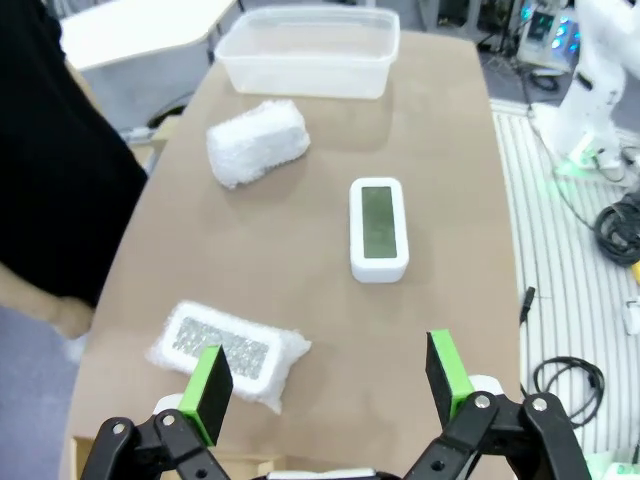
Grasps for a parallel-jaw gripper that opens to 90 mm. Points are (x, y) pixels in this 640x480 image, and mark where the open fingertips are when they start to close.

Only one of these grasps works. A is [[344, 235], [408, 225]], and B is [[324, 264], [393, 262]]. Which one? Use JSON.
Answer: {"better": "A", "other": "finger_hits_object"}

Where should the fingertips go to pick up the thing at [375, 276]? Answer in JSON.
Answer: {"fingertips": [[343, 232], [409, 232]]}

